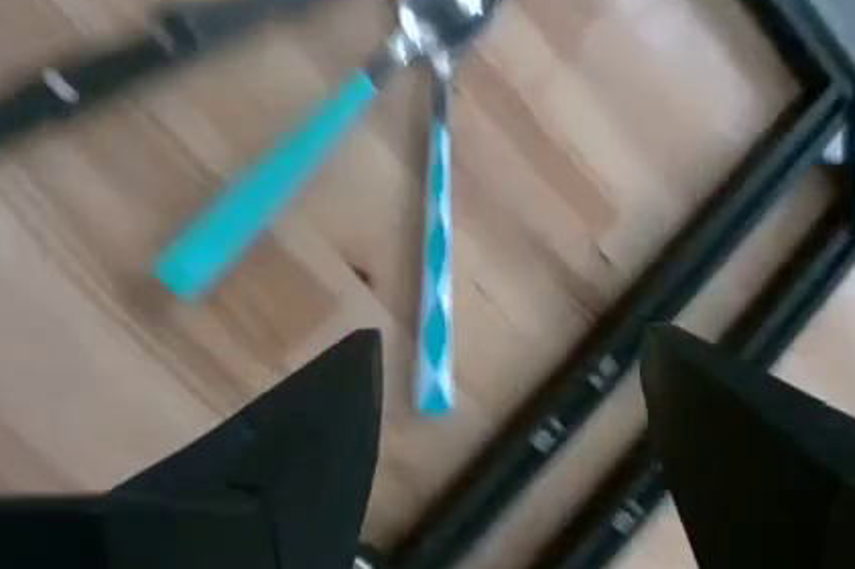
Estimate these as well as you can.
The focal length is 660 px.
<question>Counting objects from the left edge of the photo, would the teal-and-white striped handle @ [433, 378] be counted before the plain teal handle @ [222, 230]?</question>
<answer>no</answer>
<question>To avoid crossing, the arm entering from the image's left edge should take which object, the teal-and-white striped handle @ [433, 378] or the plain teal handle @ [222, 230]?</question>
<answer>the plain teal handle</answer>
